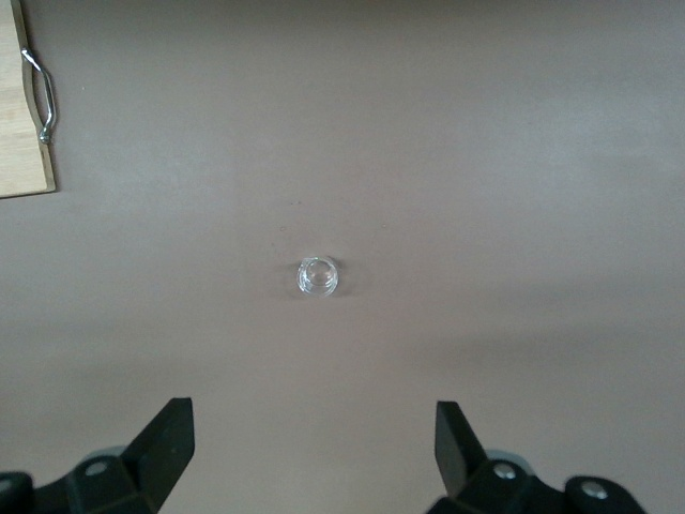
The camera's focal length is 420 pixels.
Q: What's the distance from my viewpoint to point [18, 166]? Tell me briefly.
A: The depth is 52.3 cm.
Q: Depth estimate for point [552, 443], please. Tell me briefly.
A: Maybe 57.2 cm.
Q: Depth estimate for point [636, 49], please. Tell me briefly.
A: Estimated at 51.3 cm.
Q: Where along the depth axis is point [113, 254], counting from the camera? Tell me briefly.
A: Depth: 55.1 cm.
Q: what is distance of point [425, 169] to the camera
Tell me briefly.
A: It's roughly 53.3 cm from the lens.
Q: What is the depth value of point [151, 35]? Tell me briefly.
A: Maybe 51.9 cm.
